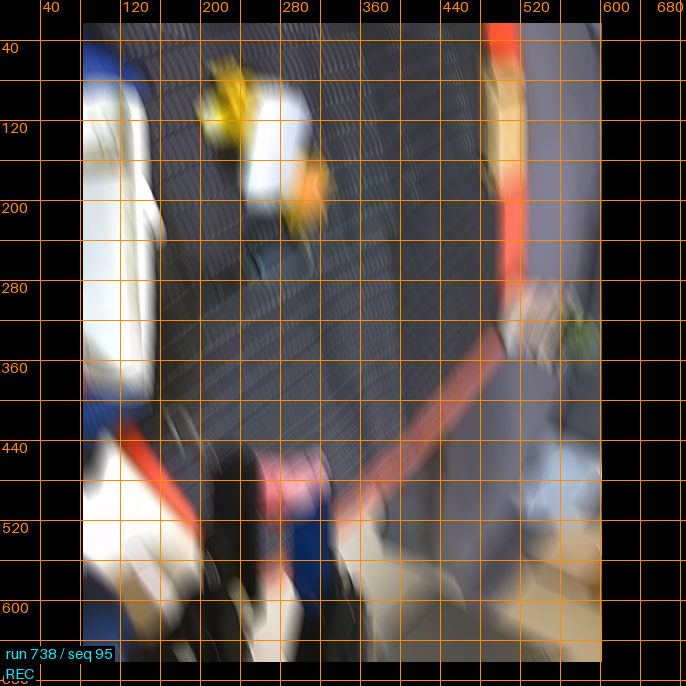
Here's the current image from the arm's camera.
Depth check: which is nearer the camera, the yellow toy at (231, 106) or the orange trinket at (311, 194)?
That's the yellow toy.
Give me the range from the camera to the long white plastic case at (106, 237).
It's about 9.6 centimetres away.
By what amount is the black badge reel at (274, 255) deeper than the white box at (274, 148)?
About 5.8 centimetres further away.
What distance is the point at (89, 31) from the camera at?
The camera is 6.8 centimetres from the point at (89, 31).
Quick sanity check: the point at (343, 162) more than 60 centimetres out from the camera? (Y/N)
N
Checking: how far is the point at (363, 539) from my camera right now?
Roughly 178.1 centimetres from the viewpoint.
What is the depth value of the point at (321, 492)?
It's about 18.4 centimetres away.
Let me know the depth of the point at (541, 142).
About 64.8 centimetres.
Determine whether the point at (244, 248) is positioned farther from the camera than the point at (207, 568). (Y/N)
Y
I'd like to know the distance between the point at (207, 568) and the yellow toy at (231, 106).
Straight line: 19.5 centimetres.
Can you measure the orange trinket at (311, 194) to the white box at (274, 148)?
Straight line: 6.0 centimetres.
